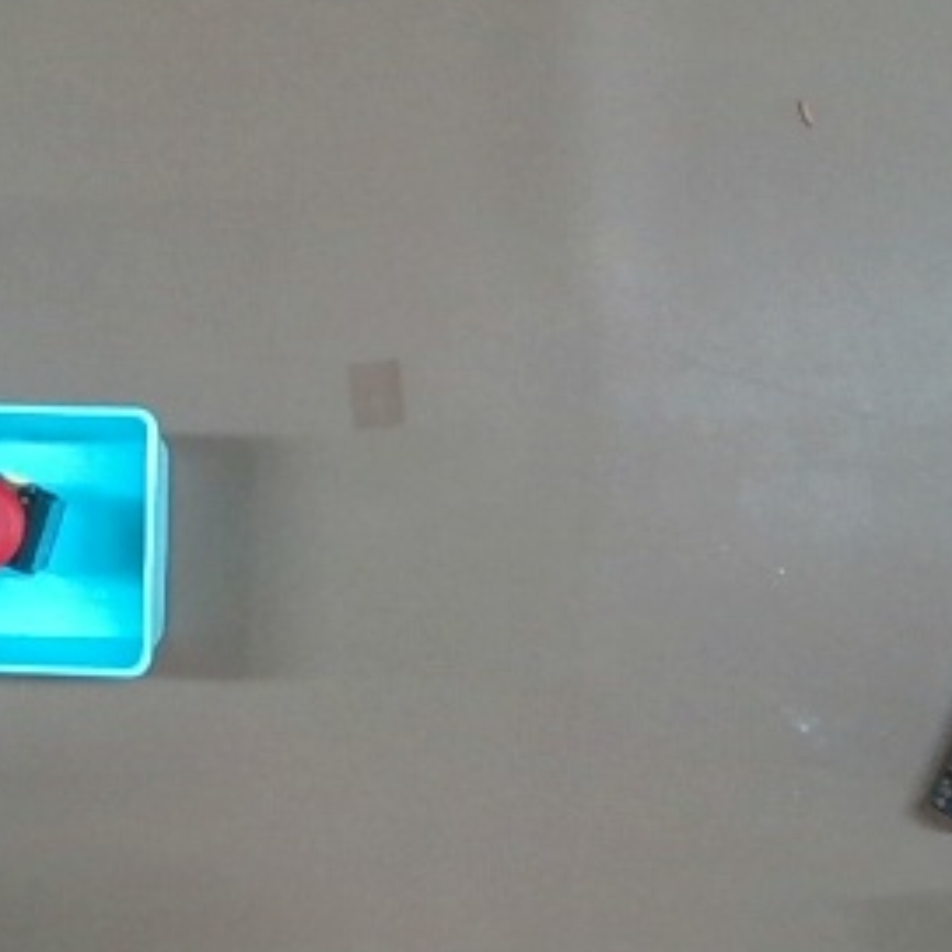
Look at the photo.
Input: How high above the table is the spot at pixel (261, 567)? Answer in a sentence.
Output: Its height is 0.0 inches.
